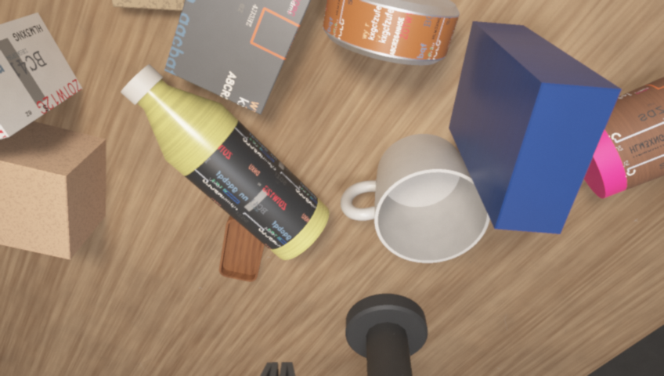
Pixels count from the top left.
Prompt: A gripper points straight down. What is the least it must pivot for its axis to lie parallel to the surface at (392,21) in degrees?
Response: 85°

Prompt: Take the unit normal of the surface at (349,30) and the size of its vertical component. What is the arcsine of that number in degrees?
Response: 52°

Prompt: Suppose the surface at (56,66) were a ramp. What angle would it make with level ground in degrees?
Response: 90°

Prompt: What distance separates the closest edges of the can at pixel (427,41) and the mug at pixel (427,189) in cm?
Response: 7 cm

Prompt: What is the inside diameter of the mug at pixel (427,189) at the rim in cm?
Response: 8 cm

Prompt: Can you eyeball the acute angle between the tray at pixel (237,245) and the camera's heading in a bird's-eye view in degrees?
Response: 11°

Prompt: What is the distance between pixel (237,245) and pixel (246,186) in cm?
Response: 12 cm

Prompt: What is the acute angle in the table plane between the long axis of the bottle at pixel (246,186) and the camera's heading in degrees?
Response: 44°

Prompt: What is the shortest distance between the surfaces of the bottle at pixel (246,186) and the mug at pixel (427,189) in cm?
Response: 2 cm

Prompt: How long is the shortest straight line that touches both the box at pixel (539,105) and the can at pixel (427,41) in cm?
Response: 2 cm

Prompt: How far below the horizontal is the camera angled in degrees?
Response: 59°

